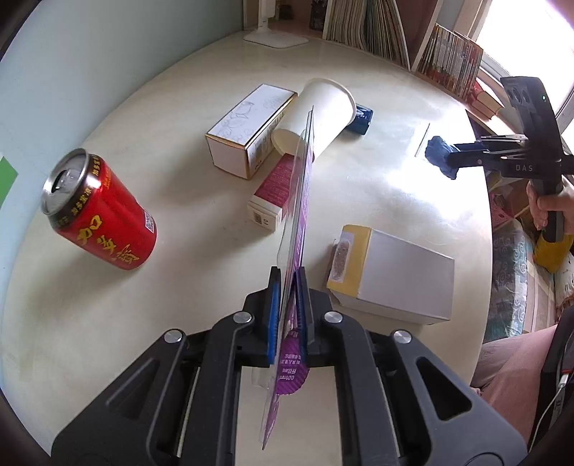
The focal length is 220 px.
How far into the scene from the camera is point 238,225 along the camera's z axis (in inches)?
8.12

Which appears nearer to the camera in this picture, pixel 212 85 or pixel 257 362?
pixel 257 362

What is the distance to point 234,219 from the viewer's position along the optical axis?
0.684 ft

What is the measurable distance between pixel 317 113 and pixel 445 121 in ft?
1.089

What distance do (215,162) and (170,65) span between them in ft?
1.259

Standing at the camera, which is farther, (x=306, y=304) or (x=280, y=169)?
(x=280, y=169)

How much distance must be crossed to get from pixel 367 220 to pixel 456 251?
0.126m

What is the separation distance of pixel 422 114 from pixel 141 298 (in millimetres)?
506

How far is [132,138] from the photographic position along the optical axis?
255 millimetres

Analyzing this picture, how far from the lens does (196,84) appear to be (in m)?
0.319

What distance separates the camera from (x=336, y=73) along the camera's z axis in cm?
35.6

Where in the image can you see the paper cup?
(319,115)

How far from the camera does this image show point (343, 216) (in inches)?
8.56

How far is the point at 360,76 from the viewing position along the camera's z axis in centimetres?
36.3

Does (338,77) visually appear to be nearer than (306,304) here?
No

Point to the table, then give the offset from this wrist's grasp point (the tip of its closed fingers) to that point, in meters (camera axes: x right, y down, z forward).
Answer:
(172, 151), offset (-0.147, -0.130, 0.113)

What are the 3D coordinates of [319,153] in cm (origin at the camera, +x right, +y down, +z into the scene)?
(3.2, -7.4, 21.6)

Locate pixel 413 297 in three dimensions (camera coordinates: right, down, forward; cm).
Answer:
(10.0, 5.8, 15.0)

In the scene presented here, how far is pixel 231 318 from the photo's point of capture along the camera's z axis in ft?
0.254
